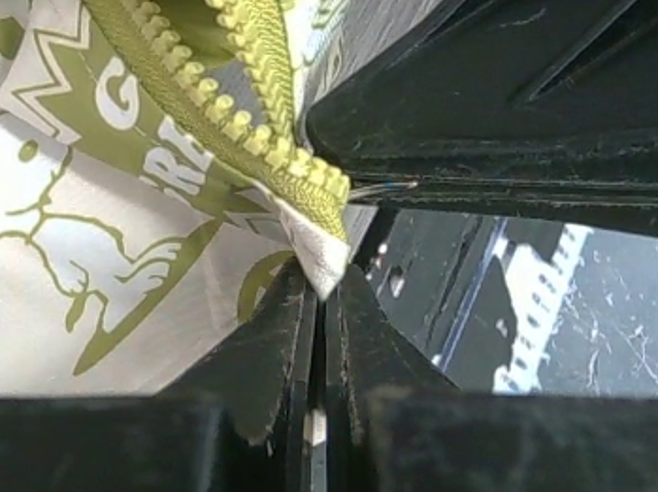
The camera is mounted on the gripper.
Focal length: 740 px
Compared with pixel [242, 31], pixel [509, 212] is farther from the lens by twenty-three millimetres.
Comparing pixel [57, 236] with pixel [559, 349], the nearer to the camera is pixel [57, 236].
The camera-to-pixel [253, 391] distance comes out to eighty-two millimetres.
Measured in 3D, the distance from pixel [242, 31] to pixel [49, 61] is sixty-five millimetres.
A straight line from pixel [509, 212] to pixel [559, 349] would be two hundred eighty-seven millimetres long.
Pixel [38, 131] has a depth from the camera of one hundred seventy-four millimetres.
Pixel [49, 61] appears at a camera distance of one hundred fifty-three millimetres.
